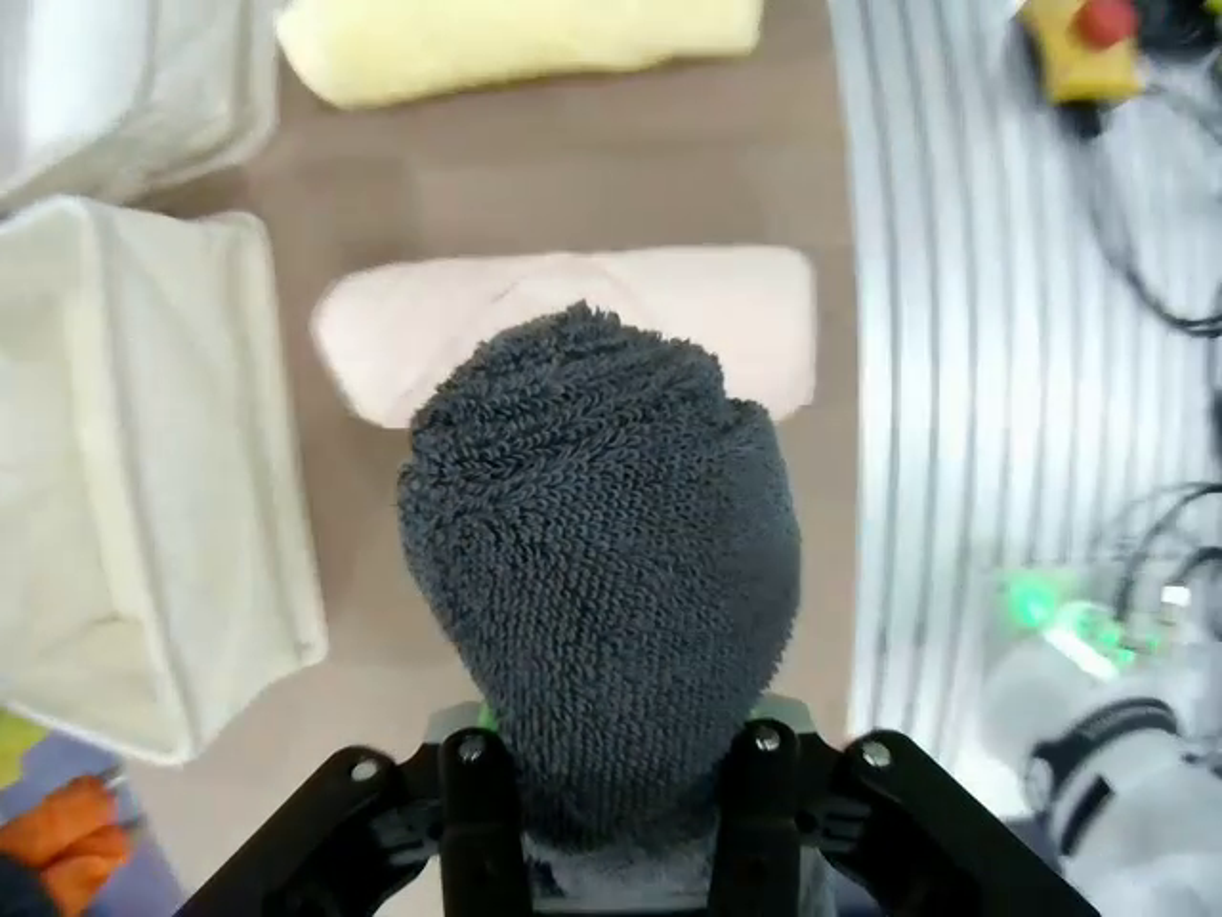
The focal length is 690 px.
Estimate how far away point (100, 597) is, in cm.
42.3
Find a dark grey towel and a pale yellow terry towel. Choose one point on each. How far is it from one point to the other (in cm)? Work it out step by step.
Dark grey towel: pixel (600, 530), depth ≈ 9.8 cm
Pale yellow terry towel: pixel (363, 52), depth ≈ 26.3 cm
Gap across the image ≈ 22.8 cm
Depth gap = 26.3 - 9.8 = 16.5 cm
Distance = √(gap across the image² + depth gap²) = √(22.8² + 16.5²) = 28.1 cm
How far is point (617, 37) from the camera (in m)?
0.257
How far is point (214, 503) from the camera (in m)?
0.308
